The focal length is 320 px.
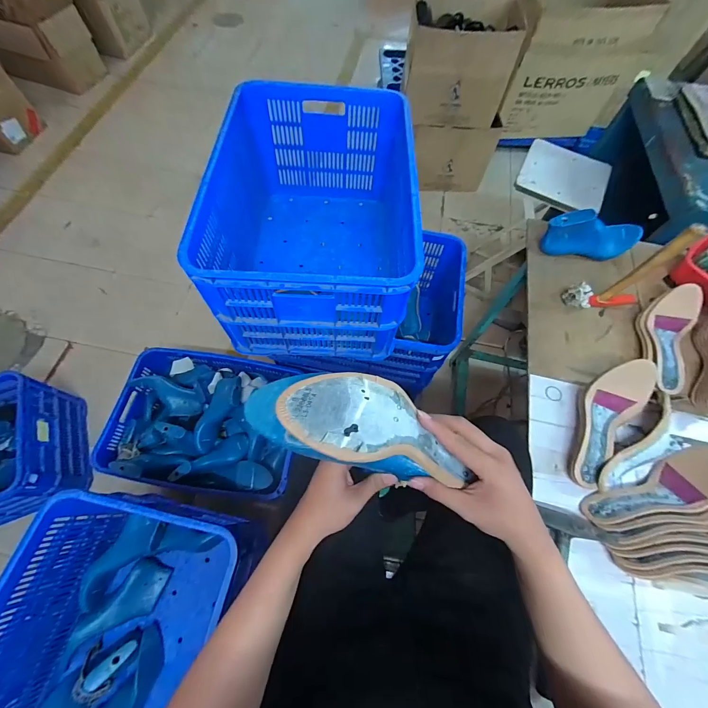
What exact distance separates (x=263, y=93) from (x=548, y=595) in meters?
1.13

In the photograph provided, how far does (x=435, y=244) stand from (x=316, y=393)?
0.92 m

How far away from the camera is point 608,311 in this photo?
72.3 cm

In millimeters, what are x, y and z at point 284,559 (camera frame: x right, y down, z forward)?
(-83, 245, 382)

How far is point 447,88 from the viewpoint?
153.4cm

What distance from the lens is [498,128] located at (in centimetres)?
175.8

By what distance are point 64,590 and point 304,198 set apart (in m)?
1.26

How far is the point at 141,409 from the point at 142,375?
4.85 inches

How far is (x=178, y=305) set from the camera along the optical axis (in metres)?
1.85

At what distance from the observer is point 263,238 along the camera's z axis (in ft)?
3.17

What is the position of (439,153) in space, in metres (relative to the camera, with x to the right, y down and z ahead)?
(0.483, -1.140, 1.824)

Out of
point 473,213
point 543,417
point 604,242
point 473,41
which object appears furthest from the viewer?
point 473,213

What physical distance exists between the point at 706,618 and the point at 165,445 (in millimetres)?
1354

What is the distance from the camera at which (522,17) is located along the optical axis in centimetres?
145.8

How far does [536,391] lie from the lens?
2.087 ft

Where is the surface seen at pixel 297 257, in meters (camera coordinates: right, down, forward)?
(-0.169, -0.288, 0.959)

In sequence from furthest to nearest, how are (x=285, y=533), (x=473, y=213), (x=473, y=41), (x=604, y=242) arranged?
(x=473, y=213) > (x=473, y=41) > (x=604, y=242) > (x=285, y=533)

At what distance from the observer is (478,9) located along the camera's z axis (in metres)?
1.49

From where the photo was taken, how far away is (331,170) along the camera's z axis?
1.02 m

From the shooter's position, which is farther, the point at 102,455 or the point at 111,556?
the point at 102,455

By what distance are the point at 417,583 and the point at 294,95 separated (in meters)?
1.08

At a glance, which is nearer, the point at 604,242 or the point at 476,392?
the point at 604,242

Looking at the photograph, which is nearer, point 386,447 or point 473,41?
point 386,447
